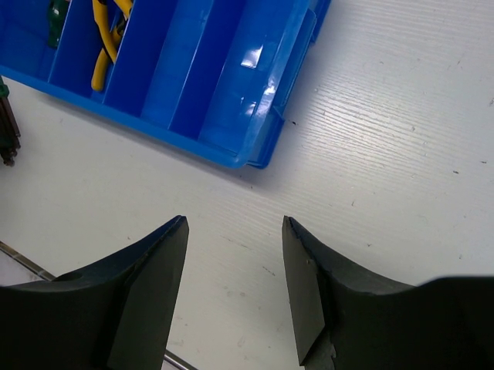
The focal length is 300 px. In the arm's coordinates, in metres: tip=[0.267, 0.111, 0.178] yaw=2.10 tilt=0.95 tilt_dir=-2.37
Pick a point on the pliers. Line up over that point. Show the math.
Pliers: pixel (110, 38)
Where the gripper would land: (293, 210)
Error right in the image ≈ -0.207 m
Error up in the image ≈ 0.195 m
Image right, in the arm's axes = (cos(yaw), sin(yaw)) = (cos(2.10), sin(2.10)) = (-0.505, 0.863)
Image up, in the arm's axes = (-sin(yaw), cos(yaw)) = (-0.863, -0.505)
Move = error right × image right + error up × image up = -0.207 × (-0.505, 0.863) + 0.195 × (-0.863, -0.505) = (-0.064, -0.277) m
Target = tip + move = (0.267, 0.111) + (-0.064, -0.277) = (0.203, -0.166) m
Length of the move = √((-0.064)² + (-0.277)²) = 0.284 m
Lined up already (within 0.02 m)? 0.284 ≥ 0.02, so no
